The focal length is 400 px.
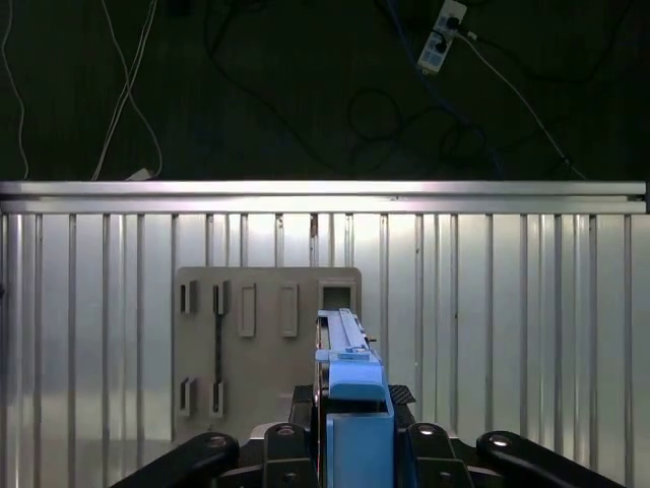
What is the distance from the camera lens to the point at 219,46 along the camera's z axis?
4.248 ft

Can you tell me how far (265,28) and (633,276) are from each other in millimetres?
1238

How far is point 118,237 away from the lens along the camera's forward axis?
45.7 centimetres

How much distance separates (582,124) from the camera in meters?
1.282

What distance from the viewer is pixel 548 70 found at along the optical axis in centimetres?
127.9

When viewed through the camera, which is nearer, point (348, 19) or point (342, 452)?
point (342, 452)

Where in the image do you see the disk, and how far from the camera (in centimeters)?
[350,382], 12.1 centimeters

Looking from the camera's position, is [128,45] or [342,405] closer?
[342,405]

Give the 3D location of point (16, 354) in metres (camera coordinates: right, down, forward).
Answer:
(-0.350, 0.121, 0.456)

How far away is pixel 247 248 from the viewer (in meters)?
0.459

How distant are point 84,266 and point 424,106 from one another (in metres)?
1.123

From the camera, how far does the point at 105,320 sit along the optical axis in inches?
18.00

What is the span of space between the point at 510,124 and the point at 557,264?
0.986 meters

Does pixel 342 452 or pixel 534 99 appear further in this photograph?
pixel 534 99

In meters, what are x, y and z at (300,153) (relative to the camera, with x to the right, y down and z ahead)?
(-0.072, -0.306, 1.296)

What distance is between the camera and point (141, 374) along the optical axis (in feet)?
1.499

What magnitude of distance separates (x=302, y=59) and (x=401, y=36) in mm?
326

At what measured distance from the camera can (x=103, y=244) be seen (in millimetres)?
459
